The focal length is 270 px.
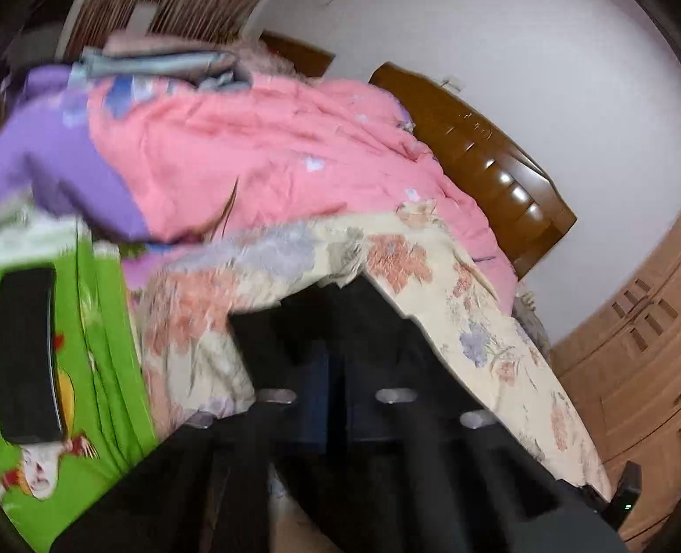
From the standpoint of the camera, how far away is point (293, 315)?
0.518 ft

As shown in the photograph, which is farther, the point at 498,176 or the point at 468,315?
the point at 498,176

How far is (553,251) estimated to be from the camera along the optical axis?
4.521ft

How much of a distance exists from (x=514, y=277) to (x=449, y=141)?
95.2 centimetres

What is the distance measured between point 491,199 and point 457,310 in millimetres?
1390

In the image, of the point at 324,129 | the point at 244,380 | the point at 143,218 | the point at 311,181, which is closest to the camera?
the point at 244,380

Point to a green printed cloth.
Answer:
(103, 340)

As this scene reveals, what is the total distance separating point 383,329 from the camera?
190mm

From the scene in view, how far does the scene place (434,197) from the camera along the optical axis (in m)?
0.950

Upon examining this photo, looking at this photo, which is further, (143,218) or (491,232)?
(491,232)

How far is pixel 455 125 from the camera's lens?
1.489 meters

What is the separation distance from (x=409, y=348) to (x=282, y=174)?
35.1cm

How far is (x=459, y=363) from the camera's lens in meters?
0.295

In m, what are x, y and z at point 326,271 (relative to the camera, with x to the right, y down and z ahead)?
(-0.012, -0.004, 0.223)

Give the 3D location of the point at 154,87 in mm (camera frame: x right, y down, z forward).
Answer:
(-332, -340, 305)

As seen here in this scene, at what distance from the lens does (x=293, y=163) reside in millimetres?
464

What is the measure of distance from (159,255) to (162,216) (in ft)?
0.154

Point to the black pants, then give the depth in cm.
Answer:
(375,323), 19.0 cm

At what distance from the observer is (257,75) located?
0.726 meters
